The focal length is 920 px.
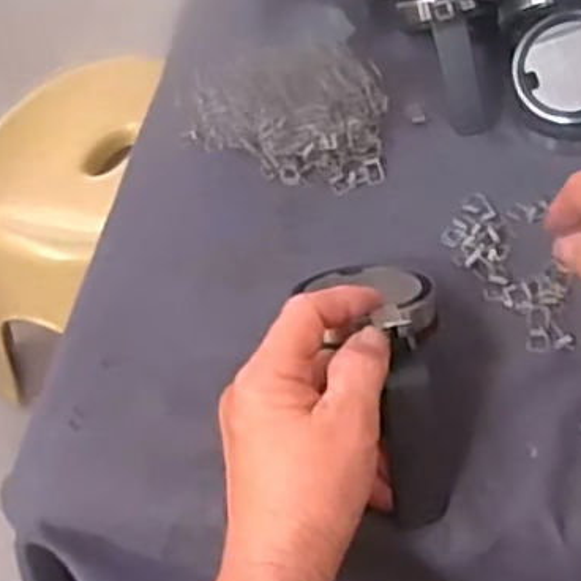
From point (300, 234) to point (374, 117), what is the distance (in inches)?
3.68

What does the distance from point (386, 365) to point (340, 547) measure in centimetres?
7.6

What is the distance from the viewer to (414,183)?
1.752 ft

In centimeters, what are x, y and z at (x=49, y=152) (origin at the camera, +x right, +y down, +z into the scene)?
(-22.8, -13.3, 90.2)

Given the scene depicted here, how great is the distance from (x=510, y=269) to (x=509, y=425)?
0.096 metres

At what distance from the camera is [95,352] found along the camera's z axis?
18.88 inches

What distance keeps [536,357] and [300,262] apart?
0.138m

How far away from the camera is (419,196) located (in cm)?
52.7

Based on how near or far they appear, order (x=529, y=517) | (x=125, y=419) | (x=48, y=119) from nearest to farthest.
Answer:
1. (x=529, y=517)
2. (x=125, y=419)
3. (x=48, y=119)

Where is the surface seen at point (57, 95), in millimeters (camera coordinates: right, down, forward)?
(-238, -202, 969)

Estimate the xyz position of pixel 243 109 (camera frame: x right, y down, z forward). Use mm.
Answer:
(-27, -106, 541)

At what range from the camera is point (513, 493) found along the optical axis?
16.03 inches

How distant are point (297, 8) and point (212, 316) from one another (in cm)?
26.1

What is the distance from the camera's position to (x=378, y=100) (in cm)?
55.8

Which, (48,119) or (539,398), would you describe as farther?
(48,119)

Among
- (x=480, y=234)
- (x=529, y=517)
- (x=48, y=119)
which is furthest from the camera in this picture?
(x=48, y=119)

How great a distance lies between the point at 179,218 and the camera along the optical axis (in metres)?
0.531

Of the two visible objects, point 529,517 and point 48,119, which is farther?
point 48,119

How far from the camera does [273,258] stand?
51.1 centimetres

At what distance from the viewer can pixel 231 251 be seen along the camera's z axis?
0.516 metres

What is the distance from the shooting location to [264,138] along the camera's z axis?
53.0cm

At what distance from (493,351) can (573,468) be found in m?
0.071

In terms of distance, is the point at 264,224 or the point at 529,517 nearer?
the point at 529,517
